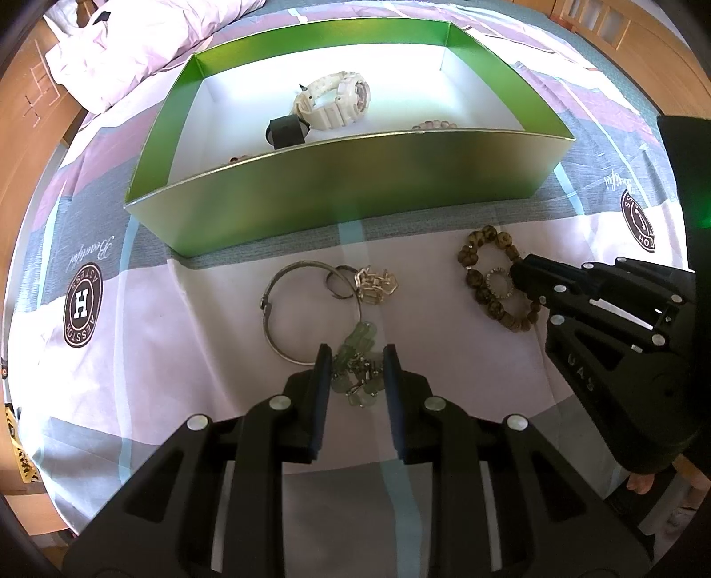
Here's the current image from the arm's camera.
Estimate the camera's range to pixel (461, 422). Use millimeters. 65 mm.
Determine the distance from pixel (452, 353) to pixel (344, 256). Use millimeters. 88 mm.
From the viewpoint of this shot, is pixel (237, 110) under 400 mm away? (Y/N) Y.
